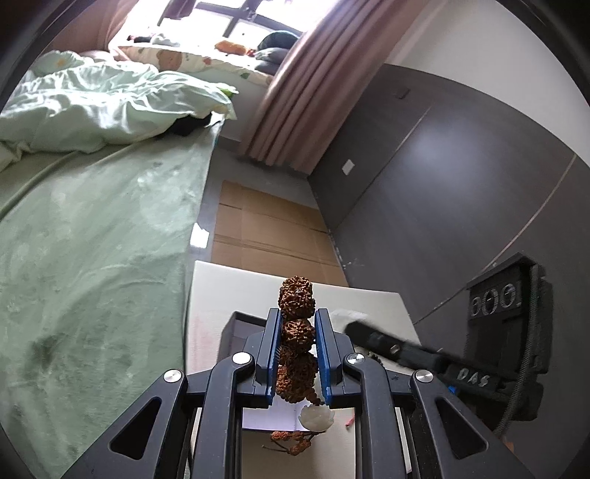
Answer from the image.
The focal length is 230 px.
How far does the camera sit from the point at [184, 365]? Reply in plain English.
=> The estimated depth of the point at [184, 365] from the camera is 207 mm.
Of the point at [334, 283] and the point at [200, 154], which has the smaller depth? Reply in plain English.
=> In this photo, of the point at [334, 283] and the point at [200, 154], the one closer to the camera is the point at [200, 154].
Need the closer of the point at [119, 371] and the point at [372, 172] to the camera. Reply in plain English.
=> Comparing how far the point at [119, 371] and the point at [372, 172] are from the camera, the nearer is the point at [119, 371].
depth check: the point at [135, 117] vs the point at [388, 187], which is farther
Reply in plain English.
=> For the point at [135, 117] versus the point at [388, 187], the deeper object is the point at [388, 187].
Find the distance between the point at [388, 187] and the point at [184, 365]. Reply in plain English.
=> The vector from the point at [388, 187] to the point at [184, 365] has a length of 1092 mm.
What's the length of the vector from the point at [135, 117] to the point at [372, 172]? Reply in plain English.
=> Straight-line distance, the point at [135, 117] to the point at [372, 172]: 1113 mm.
